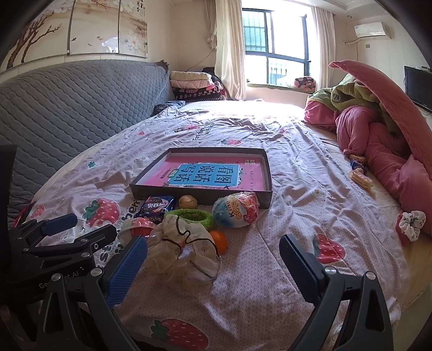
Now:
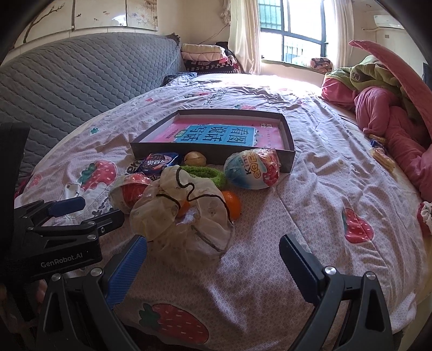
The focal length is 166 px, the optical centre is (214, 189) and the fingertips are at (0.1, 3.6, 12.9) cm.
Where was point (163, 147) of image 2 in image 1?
[159, 190]
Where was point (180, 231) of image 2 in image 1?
[181, 265]
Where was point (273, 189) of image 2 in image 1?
[253, 225]
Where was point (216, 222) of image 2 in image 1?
[208, 257]
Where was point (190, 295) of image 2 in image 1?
[191, 311]
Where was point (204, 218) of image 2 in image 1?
[198, 255]
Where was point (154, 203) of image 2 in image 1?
[161, 247]
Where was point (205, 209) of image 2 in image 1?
[199, 248]
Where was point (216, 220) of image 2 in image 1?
[207, 256]
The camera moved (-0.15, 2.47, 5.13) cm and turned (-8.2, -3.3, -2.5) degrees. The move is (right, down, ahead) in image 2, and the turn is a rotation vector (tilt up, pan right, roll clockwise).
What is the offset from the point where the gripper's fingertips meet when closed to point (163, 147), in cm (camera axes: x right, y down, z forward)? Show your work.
In image 1: (159, 190)
Lens distortion: too large to triangulate
Depth ~ 27.6 cm
Right of the camera ~ -9.0 cm
Down from the camera ~ -7.4 cm
From the fingertips = (right, down, depth) - fingertips = (-9.0, -7.4, 27.6) - (0.1, 3.6, 12.9) = (-9.1, -11.0, 14.7) cm
Between the fingers? no
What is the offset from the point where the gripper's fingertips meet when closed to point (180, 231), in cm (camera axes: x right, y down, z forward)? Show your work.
In image 1: (181, 265)
Lens distortion: too large to triangulate
Depth ~ 13.5 cm
Right of the camera ~ -2.9 cm
Down from the camera ~ 3.6 cm
From the fingertips = (right, down, depth) - fingertips = (-2.9, 3.6, 13.5) - (0.1, 3.6, 12.9) = (-3.0, 0.0, 0.6) cm
Between the fingers? maybe
